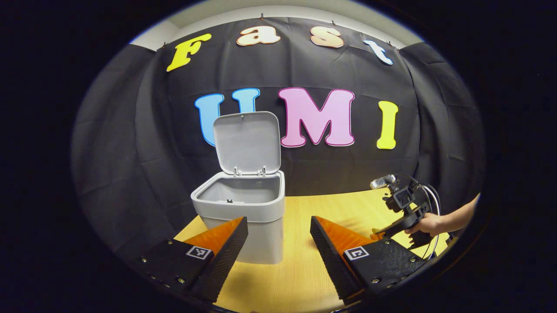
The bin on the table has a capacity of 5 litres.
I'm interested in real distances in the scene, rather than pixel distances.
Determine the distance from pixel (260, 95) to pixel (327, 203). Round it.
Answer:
69 cm
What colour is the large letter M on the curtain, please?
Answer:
Pink
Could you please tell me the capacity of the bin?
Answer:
5 litres
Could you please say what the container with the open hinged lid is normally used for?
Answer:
Holding rubbish
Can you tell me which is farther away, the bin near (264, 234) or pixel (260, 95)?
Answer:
pixel (260, 95)
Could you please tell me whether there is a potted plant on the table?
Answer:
No, there is no potted plant on the table.
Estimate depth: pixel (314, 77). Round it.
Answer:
51 cm
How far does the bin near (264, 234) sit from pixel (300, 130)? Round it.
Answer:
51 cm
